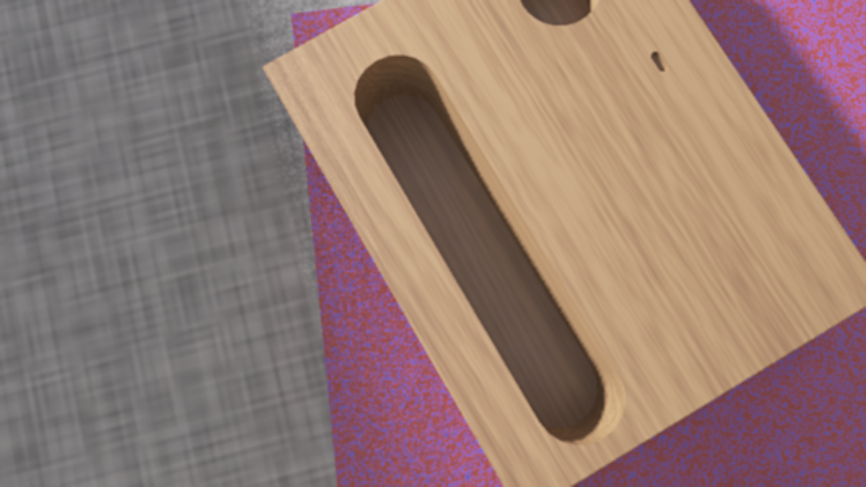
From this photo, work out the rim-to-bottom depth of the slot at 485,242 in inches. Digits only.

1.9

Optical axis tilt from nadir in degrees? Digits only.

8

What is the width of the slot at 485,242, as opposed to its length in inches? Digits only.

1.4

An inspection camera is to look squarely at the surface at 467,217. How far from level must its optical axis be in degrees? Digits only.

90

